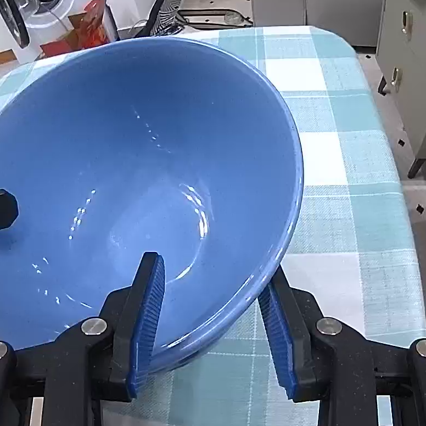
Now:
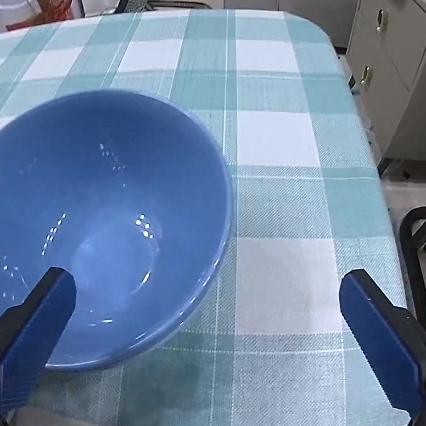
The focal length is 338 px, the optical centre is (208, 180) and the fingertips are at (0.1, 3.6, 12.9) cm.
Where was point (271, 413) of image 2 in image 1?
[300, 408]
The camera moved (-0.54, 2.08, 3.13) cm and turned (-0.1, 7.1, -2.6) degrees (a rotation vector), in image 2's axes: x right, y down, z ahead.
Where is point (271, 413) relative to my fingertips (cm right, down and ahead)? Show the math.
In image 1: (300, 408)
Lens distortion: too large to triangulate
Estimated depth ≈ 17.5 cm
Right of the camera ≈ 4.0 cm
Down from the camera ≈ 14.8 cm
Offset = (right, down, depth) − fingertips = (4.0, 14.8, 17.5) − (0.1, 3.6, 12.9) = (3.9, 11.2, 4.6) cm
Between the fingers? no
